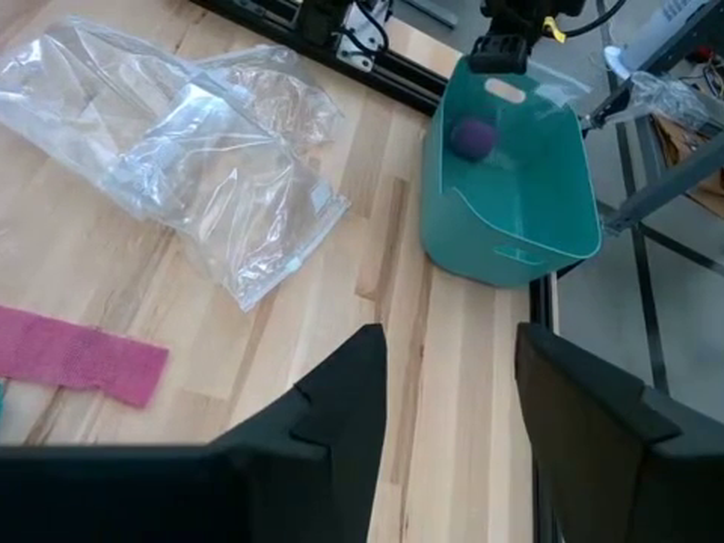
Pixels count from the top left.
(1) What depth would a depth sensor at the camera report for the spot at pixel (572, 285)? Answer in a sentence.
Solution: That's 174.9 centimeters.
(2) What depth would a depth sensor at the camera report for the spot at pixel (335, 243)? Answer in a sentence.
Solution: That's 54.7 centimeters.
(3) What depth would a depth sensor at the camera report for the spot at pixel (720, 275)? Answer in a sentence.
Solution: That's 216.0 centimeters.
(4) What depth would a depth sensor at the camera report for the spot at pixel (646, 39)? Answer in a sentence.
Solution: That's 255.4 centimeters.
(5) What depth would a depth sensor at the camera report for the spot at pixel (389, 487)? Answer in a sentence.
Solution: That's 44.3 centimeters.
